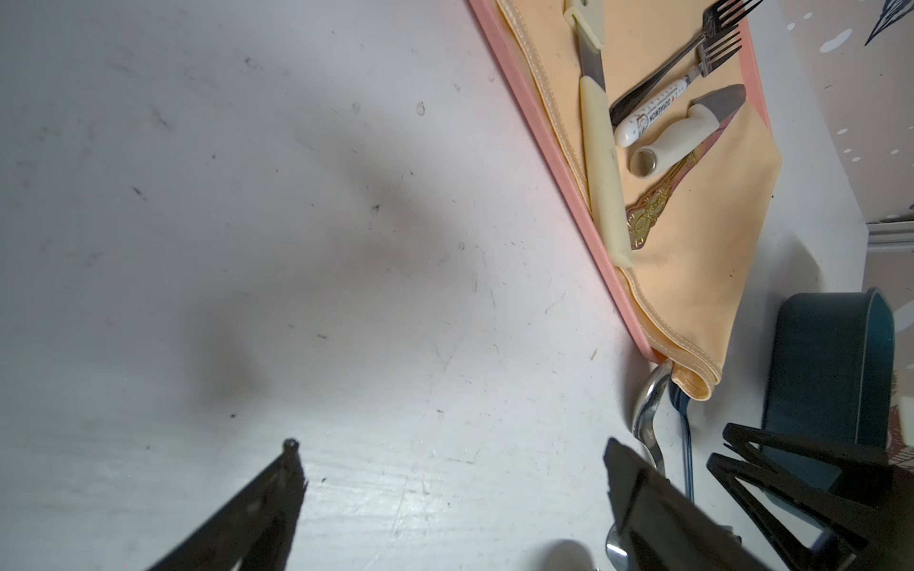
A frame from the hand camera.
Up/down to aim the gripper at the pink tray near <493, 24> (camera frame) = up
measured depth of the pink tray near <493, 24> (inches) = 5.9
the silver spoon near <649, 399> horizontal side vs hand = right
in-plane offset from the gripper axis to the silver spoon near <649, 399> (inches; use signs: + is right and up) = [5.0, -2.8]
